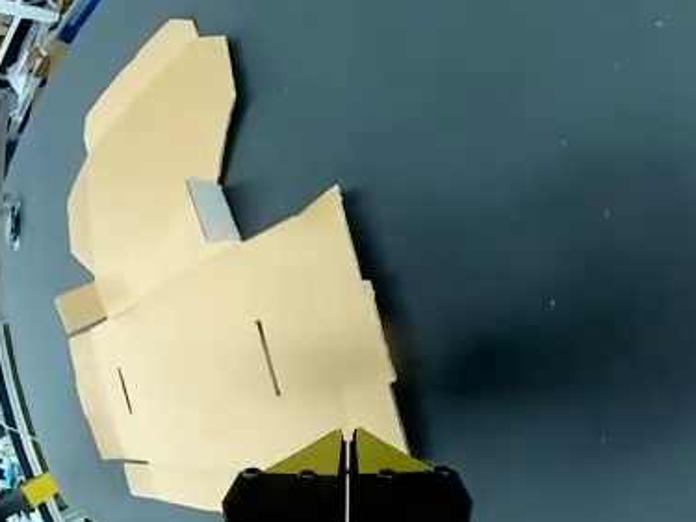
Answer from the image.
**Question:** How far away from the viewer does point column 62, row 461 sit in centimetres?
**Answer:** Approximately 45.4 centimetres.

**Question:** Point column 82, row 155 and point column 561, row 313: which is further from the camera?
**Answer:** Point column 82, row 155.

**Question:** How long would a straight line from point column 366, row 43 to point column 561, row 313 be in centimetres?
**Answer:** Approximately 16.2 centimetres.

